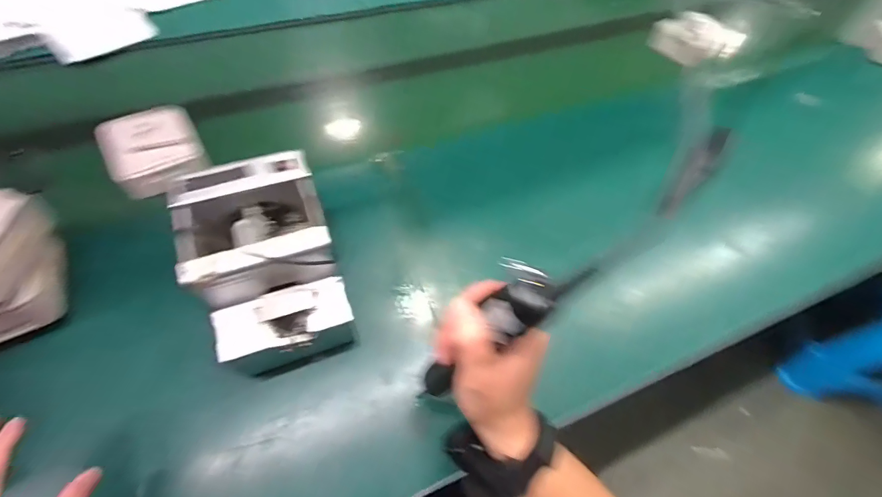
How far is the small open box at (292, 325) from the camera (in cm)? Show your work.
Edges: (215, 350), (350, 305)
Physical size ≈ 15.5 cm
Size in pixels = sqrt((350 - 215)^2 + (350 - 305)^2) = 142 px
Focal length ≈ 400 px
Depth = focal length * physical size / size in pixels = 400 * 15.5 / 142 = 43.7 cm
